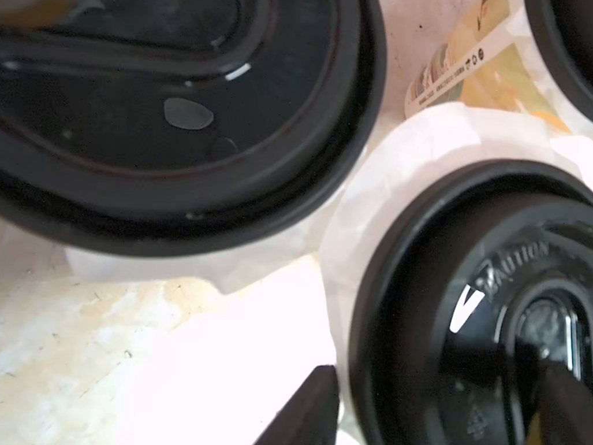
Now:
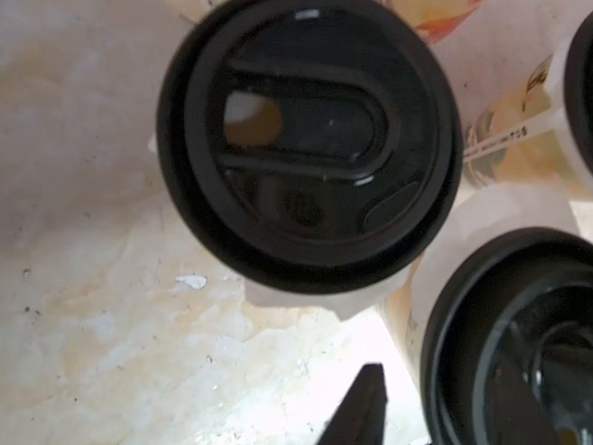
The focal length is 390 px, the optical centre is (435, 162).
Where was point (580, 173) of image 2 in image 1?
[547, 93]
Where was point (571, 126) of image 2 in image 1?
[534, 31]
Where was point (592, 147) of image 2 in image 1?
[561, 54]
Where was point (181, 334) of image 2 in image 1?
[89, 328]
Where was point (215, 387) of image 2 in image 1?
[138, 385]
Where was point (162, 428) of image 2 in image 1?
[73, 439]
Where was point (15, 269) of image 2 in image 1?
out of view
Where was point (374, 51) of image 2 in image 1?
out of view
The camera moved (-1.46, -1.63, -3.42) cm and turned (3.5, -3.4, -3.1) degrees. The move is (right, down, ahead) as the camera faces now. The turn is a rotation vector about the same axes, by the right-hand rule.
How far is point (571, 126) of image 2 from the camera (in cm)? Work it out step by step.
In image 1: (534, 31)
Lens distortion: small, but non-square pixels can throw off triangulation
Depth ~ 15.9 cm
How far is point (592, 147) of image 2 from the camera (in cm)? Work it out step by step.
In image 1: (561, 54)
Lens distortion: small, but non-square pixels can throw off triangulation
Depth ~ 15.5 cm
